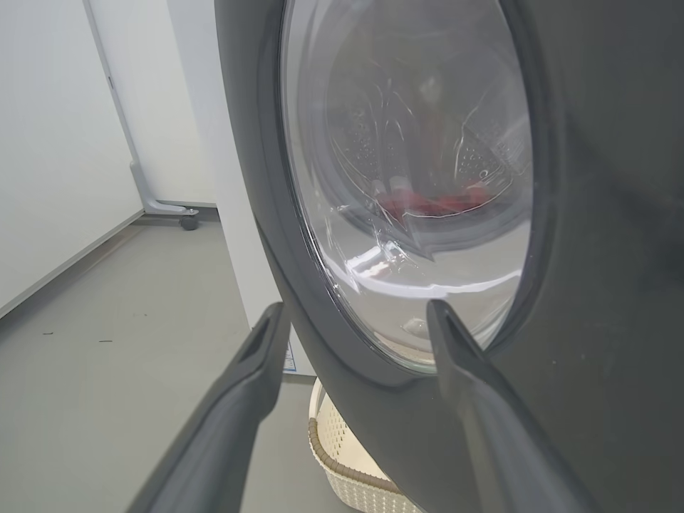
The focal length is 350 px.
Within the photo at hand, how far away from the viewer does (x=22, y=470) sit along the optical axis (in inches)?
16.19

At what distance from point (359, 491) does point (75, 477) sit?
35.9 cm

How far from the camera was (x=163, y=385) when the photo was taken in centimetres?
54.3

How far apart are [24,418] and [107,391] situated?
0.102 metres

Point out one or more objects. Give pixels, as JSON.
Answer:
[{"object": "white wall panel", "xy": [3, 142]}]

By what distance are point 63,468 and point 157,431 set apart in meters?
0.113

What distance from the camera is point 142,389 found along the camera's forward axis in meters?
0.532

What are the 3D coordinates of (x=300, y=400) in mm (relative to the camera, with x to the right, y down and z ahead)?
(-68, 238, 562)

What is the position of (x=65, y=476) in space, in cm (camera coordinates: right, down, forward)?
(-34.8, 27.7, 41.8)

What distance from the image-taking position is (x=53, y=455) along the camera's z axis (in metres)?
0.433

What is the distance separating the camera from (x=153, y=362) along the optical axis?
574 mm

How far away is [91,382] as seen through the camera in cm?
52.4

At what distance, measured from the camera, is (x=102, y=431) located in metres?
0.471

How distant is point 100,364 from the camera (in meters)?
0.552

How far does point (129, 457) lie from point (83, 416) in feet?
0.321
